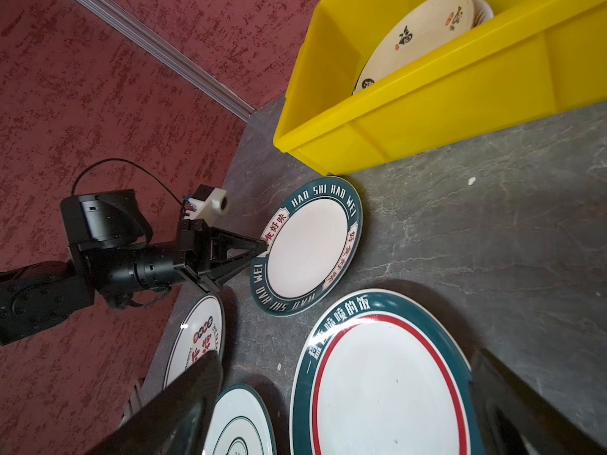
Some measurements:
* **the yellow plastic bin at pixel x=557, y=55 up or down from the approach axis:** up
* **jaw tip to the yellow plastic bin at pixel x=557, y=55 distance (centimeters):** 20.1
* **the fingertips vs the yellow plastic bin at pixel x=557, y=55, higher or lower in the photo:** lower
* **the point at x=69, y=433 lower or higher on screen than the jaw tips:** lower
